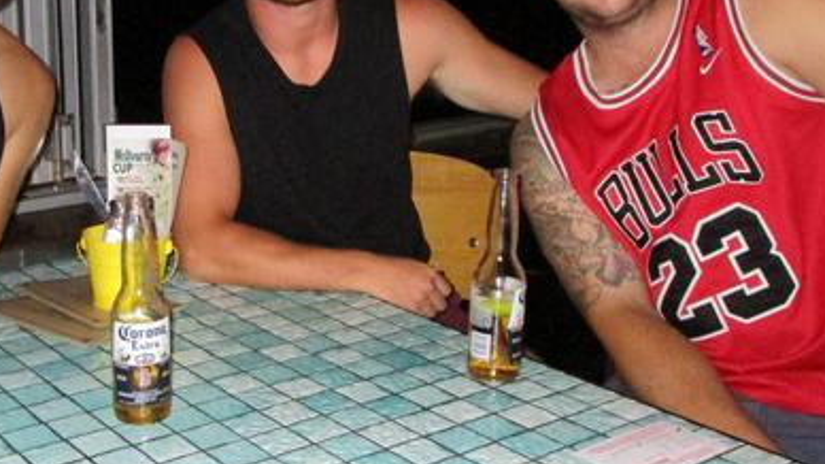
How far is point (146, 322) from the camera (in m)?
1.136
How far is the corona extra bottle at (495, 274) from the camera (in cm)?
127.1
